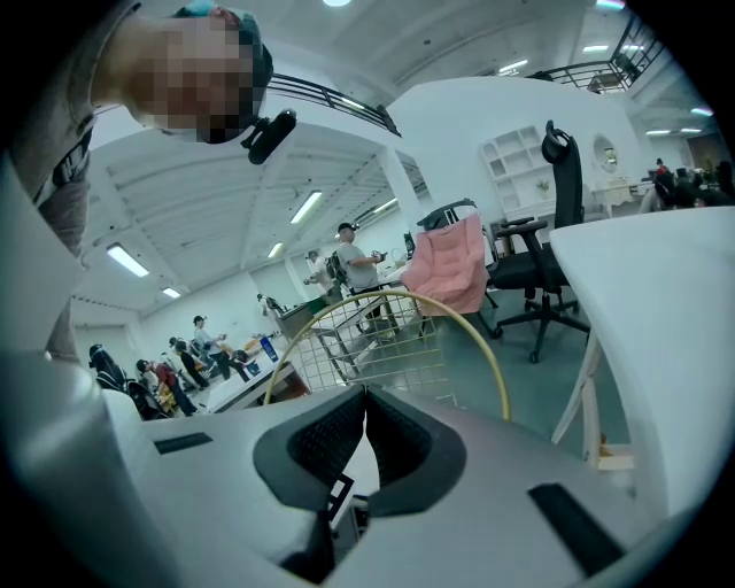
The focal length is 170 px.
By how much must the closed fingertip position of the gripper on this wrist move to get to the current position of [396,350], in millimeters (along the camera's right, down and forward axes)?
(267, 417, 1374)

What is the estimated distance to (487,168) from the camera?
2033 mm

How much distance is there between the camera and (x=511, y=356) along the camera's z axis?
2.764 feet

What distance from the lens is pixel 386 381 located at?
115.9 cm

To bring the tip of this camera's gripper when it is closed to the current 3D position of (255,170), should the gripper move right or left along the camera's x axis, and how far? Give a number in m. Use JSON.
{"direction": "left", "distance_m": 1.504}

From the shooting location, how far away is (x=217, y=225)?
2.42 metres

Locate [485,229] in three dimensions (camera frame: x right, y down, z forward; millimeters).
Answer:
(1860, -1087, 2315)

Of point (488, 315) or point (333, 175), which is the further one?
point (333, 175)

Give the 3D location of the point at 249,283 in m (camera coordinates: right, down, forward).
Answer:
(-3.672, -0.462, 4.783)

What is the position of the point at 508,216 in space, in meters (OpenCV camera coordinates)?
(1.882, -1.090, 1.805)

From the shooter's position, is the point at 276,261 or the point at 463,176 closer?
the point at 463,176

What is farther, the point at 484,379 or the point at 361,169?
the point at 361,169

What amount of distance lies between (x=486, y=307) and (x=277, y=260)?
5325 mm

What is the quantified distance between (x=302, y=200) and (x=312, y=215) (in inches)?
41.87

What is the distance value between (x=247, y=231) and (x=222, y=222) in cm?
76.9

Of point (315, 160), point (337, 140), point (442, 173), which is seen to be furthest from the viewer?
point (442, 173)

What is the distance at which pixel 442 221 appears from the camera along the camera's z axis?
1.84 metres

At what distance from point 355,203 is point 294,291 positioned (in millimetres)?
3217

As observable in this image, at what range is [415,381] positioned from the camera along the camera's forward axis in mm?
1058

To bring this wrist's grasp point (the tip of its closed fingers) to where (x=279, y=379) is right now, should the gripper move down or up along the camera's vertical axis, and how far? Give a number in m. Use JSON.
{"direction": "down", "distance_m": 0.468}

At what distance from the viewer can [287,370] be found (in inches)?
40.20

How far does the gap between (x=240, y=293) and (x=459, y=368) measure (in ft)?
18.94

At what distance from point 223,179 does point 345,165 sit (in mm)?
2053

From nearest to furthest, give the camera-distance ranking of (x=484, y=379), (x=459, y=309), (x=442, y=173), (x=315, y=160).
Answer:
(x=484, y=379), (x=459, y=309), (x=315, y=160), (x=442, y=173)

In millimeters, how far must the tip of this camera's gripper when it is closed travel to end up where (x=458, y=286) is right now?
1160

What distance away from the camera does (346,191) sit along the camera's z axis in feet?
11.48

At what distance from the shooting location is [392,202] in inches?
188.69
